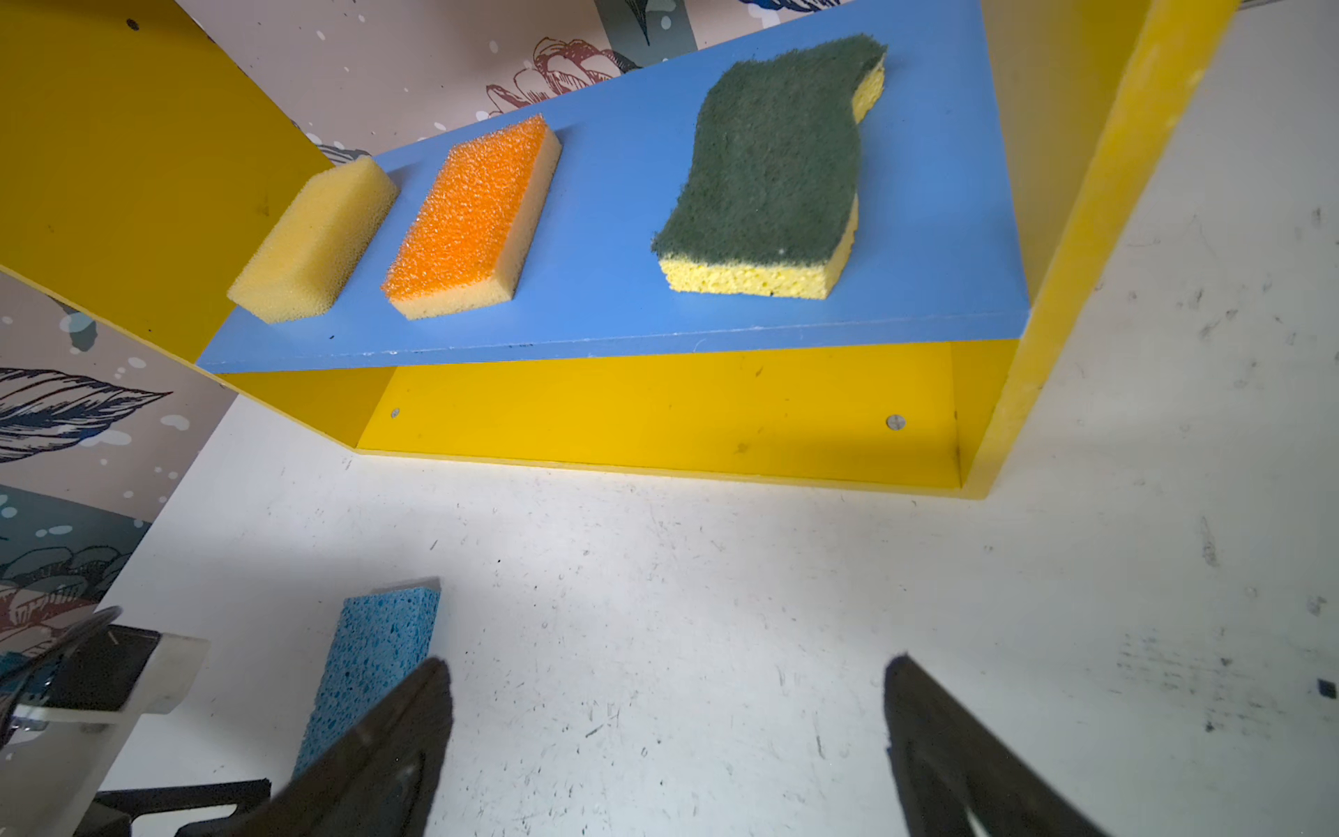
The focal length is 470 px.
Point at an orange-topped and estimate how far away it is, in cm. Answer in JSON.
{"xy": [453, 271], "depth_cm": 22.9}
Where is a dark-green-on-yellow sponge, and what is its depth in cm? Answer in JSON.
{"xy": [760, 228], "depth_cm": 16.3}
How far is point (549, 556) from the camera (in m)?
0.33
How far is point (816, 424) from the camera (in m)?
0.29
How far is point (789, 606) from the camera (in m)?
0.26
